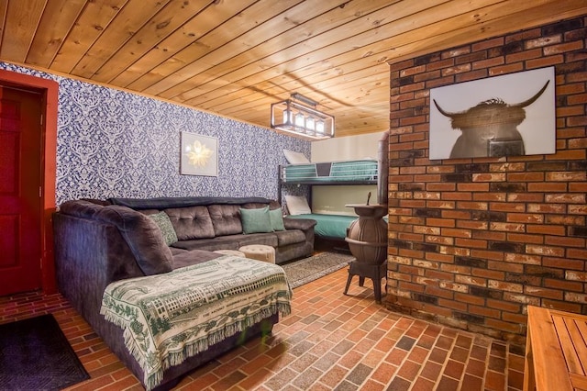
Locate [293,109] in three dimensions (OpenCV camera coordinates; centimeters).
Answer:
(-1, -112, 363)

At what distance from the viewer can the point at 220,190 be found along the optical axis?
472 cm

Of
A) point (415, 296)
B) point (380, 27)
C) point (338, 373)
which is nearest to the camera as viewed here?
point (338, 373)

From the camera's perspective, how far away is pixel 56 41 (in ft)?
7.80

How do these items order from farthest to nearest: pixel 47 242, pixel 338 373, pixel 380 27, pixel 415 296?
pixel 47 242 > pixel 415 296 > pixel 380 27 > pixel 338 373

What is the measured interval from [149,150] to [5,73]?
1.49 metres

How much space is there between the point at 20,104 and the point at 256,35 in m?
2.73

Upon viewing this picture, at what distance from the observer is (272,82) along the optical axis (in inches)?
128

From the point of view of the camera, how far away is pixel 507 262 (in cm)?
211

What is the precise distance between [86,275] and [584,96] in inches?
149

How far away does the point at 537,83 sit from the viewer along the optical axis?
78.2 inches

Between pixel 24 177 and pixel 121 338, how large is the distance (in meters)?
2.53

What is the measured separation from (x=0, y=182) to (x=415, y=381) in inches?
163

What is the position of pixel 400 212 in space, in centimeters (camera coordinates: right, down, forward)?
(101, 16, 262)

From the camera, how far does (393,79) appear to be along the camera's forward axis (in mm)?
2645

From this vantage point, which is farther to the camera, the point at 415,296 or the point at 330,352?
the point at 415,296

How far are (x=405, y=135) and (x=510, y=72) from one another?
2.78 feet

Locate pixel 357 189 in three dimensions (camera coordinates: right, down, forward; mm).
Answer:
(1350, -126, 5871)

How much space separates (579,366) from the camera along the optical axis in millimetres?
1020

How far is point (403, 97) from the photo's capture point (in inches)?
102

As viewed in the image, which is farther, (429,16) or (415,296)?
(415,296)

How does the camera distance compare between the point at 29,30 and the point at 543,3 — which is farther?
the point at 29,30

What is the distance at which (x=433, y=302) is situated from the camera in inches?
95.3
